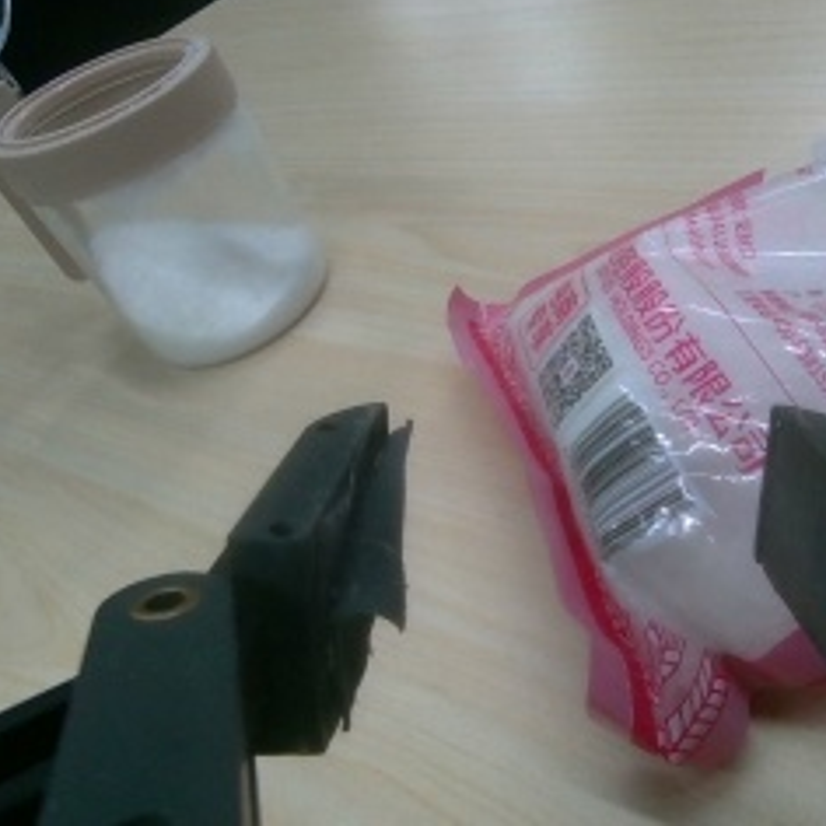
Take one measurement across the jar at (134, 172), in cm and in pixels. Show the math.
Actual span ≈ 11.7 cm
Opposite edges: (77, 68), (237, 359)
Span in the image = sqrt((237 - 77)^2 + (359 - 68)^2) = 332 px
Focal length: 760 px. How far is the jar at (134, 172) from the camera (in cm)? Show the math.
Distance from the camera = focal length * actual span / span in the image = 760 * 11.7 / 332 = 26.8 cm
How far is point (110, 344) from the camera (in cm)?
31.8
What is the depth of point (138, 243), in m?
0.246
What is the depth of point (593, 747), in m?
0.155
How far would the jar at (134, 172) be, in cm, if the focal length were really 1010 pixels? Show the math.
Distance from the camera = focal length * actual span / span in the image = 1010 * 11.7 / 332 = 35.6 cm
